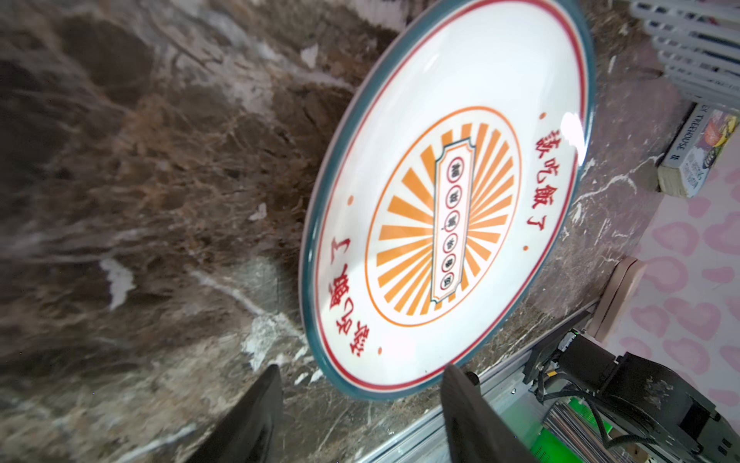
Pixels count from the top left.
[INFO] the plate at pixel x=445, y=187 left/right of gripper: right
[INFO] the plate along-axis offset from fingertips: 6.8 cm
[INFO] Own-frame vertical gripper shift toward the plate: up
